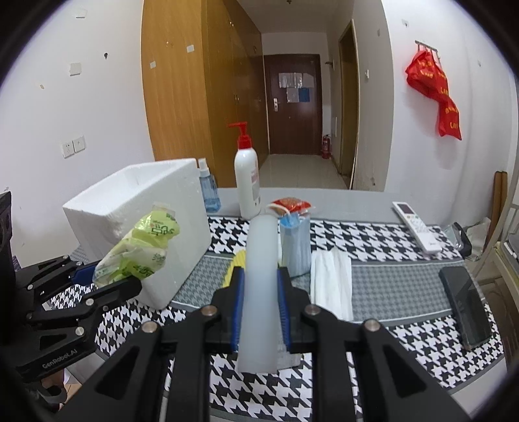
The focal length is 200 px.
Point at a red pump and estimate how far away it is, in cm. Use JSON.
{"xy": [247, 181], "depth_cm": 38.0}
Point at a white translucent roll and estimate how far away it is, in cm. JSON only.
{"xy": [261, 282], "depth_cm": 11.6}
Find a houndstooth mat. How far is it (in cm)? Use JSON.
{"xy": [372, 233], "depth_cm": 35.0}
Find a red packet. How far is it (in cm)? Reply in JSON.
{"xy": [292, 205], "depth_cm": 41.7}
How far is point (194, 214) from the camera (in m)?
0.298
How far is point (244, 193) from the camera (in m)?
0.393
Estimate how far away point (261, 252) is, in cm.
12.8
